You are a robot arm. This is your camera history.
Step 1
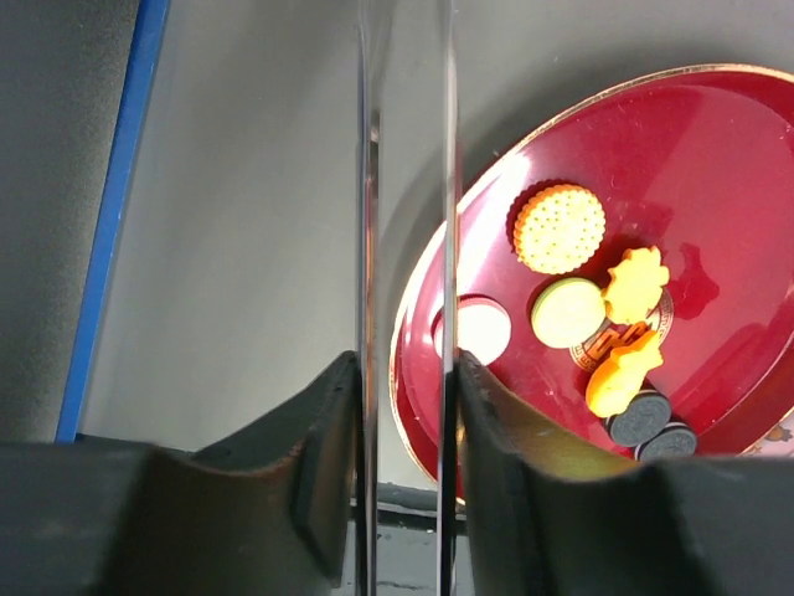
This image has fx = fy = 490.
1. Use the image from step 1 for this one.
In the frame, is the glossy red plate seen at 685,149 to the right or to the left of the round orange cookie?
right
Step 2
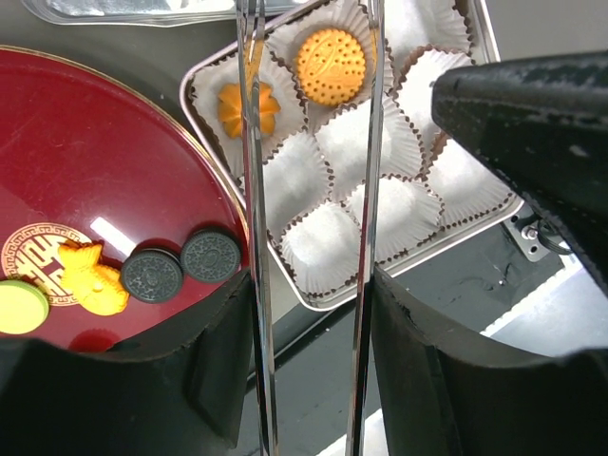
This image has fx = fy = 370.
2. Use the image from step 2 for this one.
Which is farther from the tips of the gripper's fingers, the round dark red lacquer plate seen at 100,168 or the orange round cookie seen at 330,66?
the round dark red lacquer plate
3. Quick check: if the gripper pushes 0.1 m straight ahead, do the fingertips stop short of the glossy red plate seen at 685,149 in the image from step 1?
yes
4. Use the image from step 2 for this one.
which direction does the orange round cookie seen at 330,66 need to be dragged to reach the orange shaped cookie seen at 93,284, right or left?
left
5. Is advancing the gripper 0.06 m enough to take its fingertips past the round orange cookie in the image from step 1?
no
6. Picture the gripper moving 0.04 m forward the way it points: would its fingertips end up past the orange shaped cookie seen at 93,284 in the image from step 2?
no
